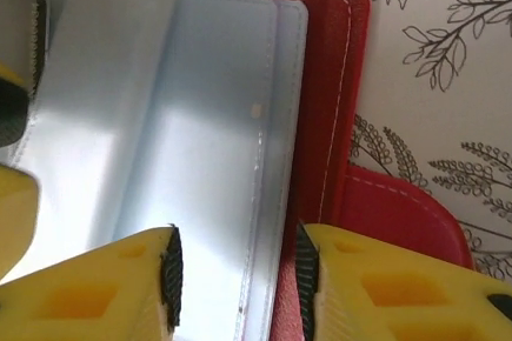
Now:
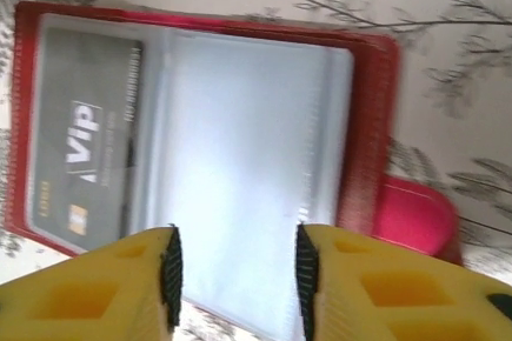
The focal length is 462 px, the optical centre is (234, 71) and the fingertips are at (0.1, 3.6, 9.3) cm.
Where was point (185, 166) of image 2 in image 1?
[107, 159]
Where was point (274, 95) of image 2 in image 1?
[209, 64]
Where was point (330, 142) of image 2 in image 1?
[279, 125]
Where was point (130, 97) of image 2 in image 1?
[31, 66]
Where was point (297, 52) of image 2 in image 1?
[237, 6]
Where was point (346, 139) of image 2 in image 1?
[299, 120]
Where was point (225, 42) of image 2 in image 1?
out of view
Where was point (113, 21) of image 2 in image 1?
out of view
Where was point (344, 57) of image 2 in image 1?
[297, 12]
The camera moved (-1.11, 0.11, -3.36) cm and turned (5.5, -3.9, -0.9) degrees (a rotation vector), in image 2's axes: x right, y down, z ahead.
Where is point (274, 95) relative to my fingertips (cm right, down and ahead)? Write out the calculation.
In image 1: (209, 64)
Lens distortion: small
Without the rotation = (209, 64) rotated by (-5.5, 3.9, 0.9) degrees = (240, 108)
Shift in x = 240 − 274 = -34 px
Pixels from centre = 240 − 234 = 6 px
Depth = (focal length × move right − pixels from centre × move ahead) / shift = (462 × (-1.11) − 6 × (-3.36)) / (-34) = (-512.82 − (-20.16)) / (-34) = -492.66 / (-34) = 14.5 cm
Right of the camera = (x − centre x) × depth / focal length = (274 − 234) × 14.5 / 462 = 1.3 cm
Down from the camera = (y − centre y) × depth / focal length = (95 − 71) × 14.5 / 462 = 0.8 cm
From the fingertips = (right, down, depth) − fingertips = (1.3, 0.8, 14.5) − (0.1, 3.6, 9.3) = (1.2, -2.8, 5.2) cm
Between the fingers? no
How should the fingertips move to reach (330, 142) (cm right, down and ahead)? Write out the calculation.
In image 1: (279, 125)
Lens distortion: small
Without the rotation = (279, 125) rotated by (-5.5, 3.9, 0.9) degrees = (311, 172)
Shift in y = 172 − 142 = 30 px
Pixels from centre = 172 − 71 = 101 px
Depth = (focal length × move down − pixels from centre × move ahead) / shift = (462 × 0.11 − 101 × (-3.36)) / 30 = (50.82 − (-339.36)) / 30 = 390.18 / 30 = 13.0 cm
Right of the camera = (x − centre x) × depth / focal length = (330 − 234) × 13.0 / 462 = 2.7 cm
Down from the camera = (y − centre y) × depth / focal length = (142 − 71) × 13.0 / 462 = 2.0 cm
From the fingertips = (right, down, depth) − fingertips = (2.7, 2.0, 13.0) − (0.1, 3.6, 9.3) = (2.6, -1.6, 3.7) cm
Between the fingers? no
